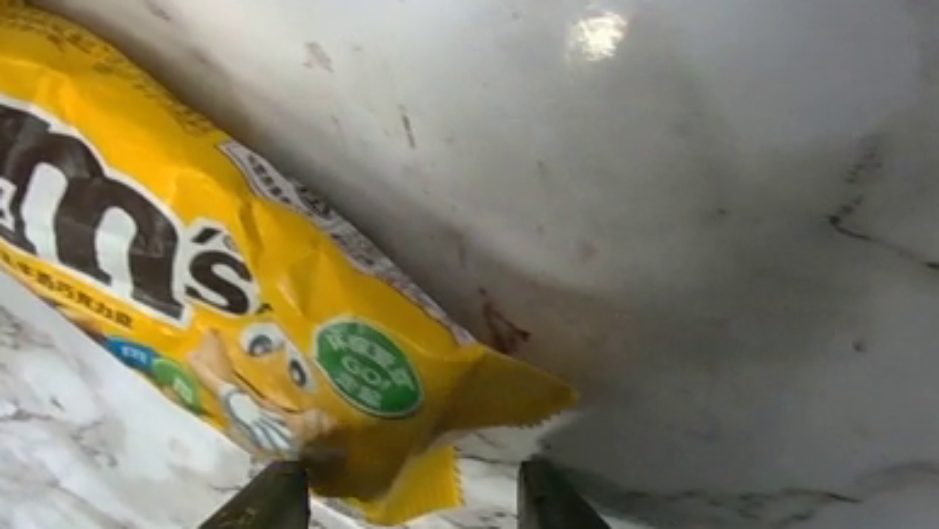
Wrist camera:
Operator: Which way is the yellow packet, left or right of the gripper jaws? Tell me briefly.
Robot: Hmm, left.
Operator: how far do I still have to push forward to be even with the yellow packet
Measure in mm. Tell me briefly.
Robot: The yellow packet: 16 millimetres.
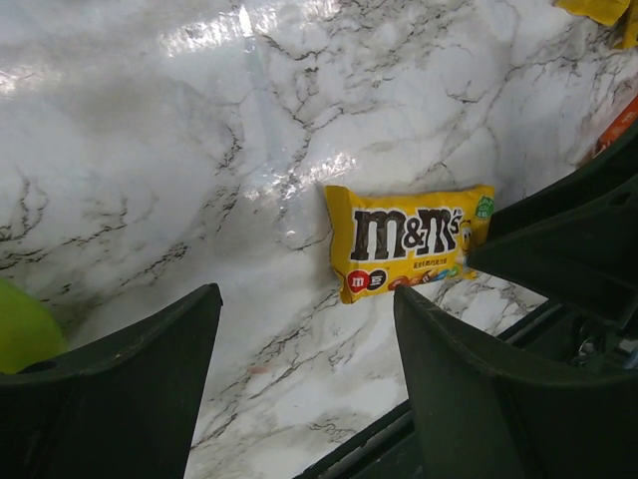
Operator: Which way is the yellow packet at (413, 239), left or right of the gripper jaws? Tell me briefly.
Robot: Hmm, right.
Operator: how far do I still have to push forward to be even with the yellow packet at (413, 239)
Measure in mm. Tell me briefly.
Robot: The yellow packet at (413, 239): 53 millimetres.
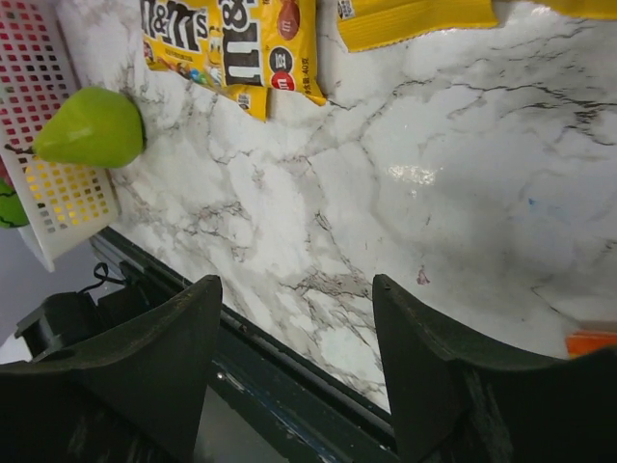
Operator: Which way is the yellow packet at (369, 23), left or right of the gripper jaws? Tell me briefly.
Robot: Hmm, right.
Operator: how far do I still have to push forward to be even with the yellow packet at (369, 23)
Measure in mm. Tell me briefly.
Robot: The yellow packet at (369, 23): 80 millimetres.
